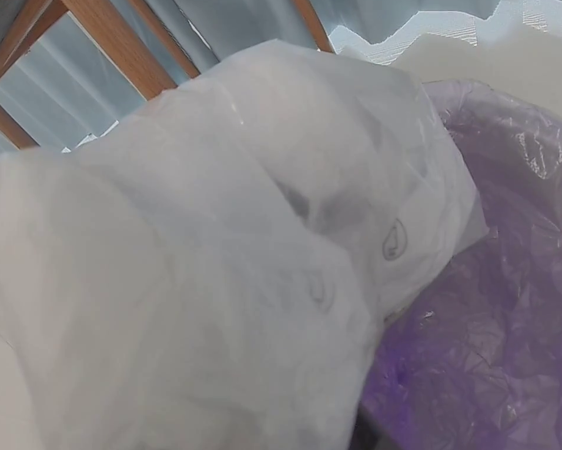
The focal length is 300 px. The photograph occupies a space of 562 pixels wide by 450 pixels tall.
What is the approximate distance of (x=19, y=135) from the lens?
14.10 inches

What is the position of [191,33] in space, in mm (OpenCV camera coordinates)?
(-206, -442, 606)

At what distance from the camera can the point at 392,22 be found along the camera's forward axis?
49.7 centimetres

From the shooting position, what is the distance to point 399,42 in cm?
52.7

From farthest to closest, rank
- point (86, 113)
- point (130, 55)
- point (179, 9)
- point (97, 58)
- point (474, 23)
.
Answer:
point (86, 113) > point (97, 58) > point (179, 9) > point (474, 23) > point (130, 55)

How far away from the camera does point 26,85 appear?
76.9 cm

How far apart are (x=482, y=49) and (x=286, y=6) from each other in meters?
0.369

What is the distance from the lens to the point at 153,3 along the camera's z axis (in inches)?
20.73

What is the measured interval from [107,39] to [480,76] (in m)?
0.514

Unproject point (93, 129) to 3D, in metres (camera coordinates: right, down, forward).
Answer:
(-0.661, -0.324, 0.920)

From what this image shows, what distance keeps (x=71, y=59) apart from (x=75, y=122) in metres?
0.370

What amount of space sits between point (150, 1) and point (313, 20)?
36.3cm

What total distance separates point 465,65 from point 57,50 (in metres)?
0.949

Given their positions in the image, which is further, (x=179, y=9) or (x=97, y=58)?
(x=97, y=58)

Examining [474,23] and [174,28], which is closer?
[474,23]

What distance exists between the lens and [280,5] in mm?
488

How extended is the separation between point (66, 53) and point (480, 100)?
924mm

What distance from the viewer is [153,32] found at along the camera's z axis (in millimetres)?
578

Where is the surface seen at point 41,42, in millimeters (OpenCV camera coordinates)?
(-632, -468, 570)

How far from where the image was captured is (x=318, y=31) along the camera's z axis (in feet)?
1.714

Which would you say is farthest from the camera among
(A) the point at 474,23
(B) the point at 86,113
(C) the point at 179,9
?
(B) the point at 86,113

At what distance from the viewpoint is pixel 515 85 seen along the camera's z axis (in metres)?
0.366

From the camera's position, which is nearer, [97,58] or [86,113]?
[97,58]
